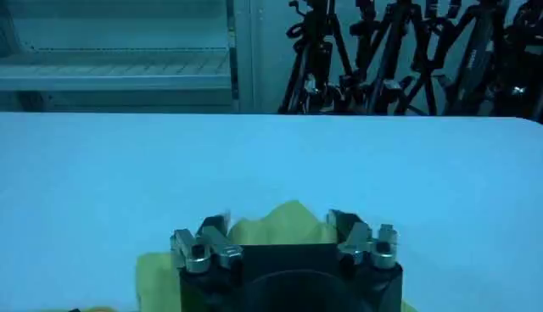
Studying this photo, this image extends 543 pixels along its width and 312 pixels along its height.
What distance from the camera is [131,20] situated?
0.951m

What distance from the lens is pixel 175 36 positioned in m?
0.974

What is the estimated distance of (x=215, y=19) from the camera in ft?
3.141

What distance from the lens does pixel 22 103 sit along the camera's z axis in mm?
1044

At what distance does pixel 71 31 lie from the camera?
3.129 ft

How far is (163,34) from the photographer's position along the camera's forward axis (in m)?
0.970

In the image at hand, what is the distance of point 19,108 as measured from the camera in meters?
1.037
